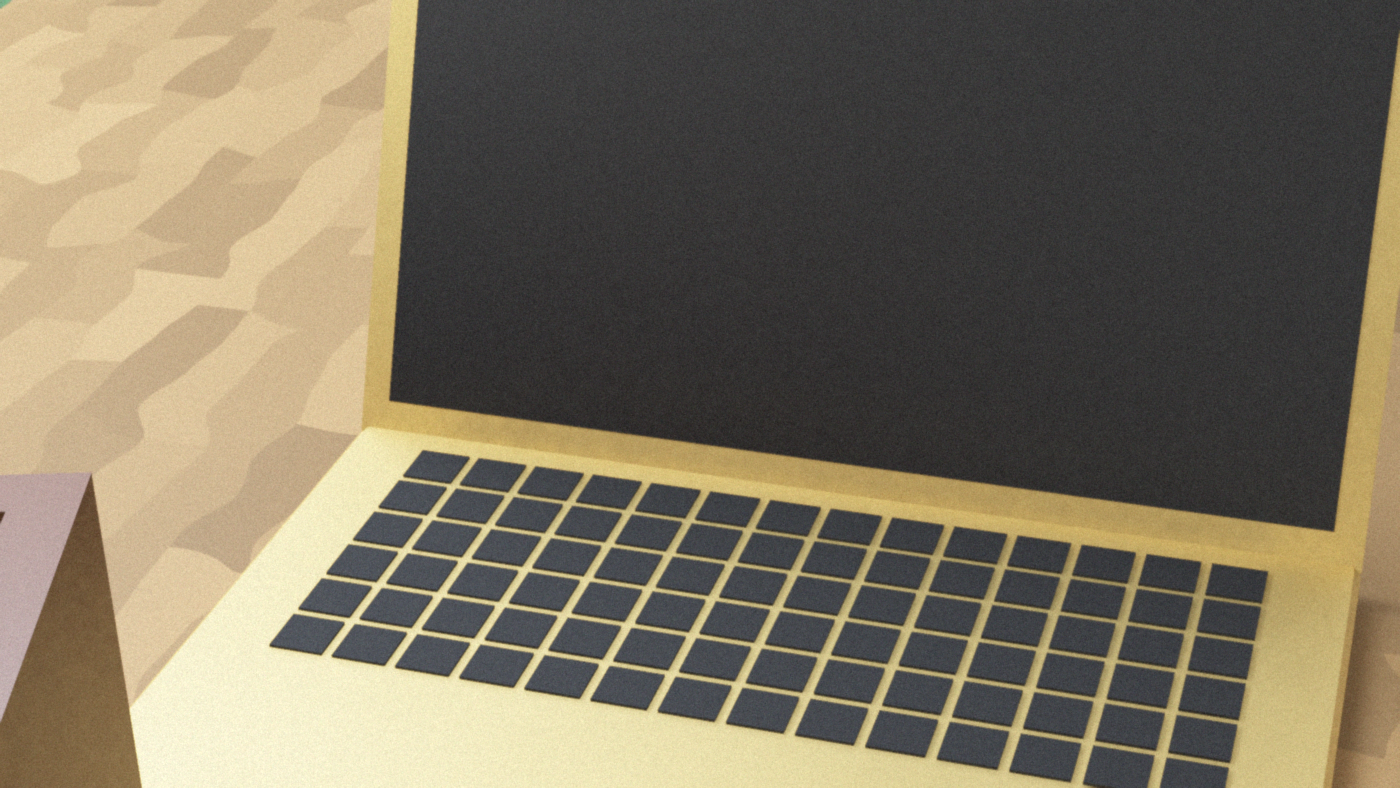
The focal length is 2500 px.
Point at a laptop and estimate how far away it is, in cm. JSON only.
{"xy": [838, 407], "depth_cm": 76.1}
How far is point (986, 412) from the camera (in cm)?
74.8
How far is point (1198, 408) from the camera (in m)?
0.730
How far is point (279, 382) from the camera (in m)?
0.858
